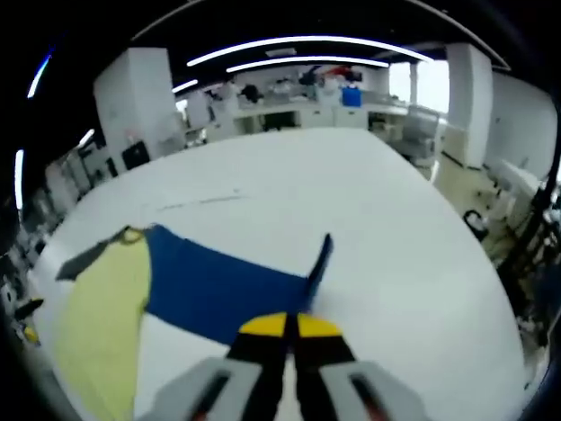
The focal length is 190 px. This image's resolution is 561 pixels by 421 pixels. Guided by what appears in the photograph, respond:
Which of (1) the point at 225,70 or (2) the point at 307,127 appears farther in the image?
(1) the point at 225,70

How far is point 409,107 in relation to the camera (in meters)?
1.740

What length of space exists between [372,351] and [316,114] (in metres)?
2.278

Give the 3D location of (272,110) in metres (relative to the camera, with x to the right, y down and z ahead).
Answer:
(-0.107, -1.299, 2.187)

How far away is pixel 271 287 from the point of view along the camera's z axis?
22.2cm

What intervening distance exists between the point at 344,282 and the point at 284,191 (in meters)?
0.245

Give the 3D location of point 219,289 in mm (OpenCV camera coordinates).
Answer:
(-82, 104, 227)

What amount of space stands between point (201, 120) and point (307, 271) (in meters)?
2.508

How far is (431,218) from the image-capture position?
27.5 centimetres

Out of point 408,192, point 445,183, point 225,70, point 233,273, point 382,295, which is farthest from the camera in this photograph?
point 225,70

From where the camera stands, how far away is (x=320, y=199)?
36.5 centimetres

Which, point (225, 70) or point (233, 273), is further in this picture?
point (225, 70)

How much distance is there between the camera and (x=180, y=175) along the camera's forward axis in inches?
24.42

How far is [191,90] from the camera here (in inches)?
183.32

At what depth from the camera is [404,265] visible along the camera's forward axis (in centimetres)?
21.1

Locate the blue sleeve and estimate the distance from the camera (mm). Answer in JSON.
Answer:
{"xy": [220, 291], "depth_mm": 224}

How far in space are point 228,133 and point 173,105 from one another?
1568mm

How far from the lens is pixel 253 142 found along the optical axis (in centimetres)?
79.5
